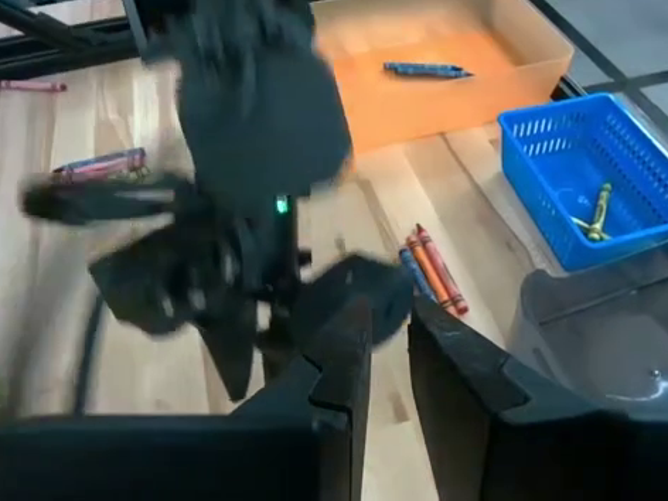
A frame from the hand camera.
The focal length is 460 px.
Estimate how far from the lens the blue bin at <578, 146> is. Around 44.9 cm
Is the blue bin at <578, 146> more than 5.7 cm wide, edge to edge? Yep
